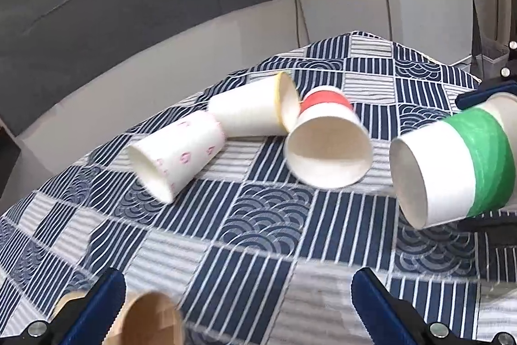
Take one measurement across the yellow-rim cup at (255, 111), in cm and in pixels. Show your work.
True span ≈ 5.8 cm
Opposite edges: (246, 84), (264, 136)
Span in the image = √((264 - 246)² + (136 - 84)²) = 55 px
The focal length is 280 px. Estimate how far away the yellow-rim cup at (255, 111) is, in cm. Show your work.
Depth = focal length × true span / span in the image = 280 × 5.8 / 55 = 29.5 cm
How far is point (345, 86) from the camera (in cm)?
34.1
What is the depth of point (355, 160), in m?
0.227
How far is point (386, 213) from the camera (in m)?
0.206
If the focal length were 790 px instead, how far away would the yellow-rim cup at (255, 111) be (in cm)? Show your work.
Depth = focal length × true span / span in the image = 790 × 5.8 / 55 = 83.3 cm
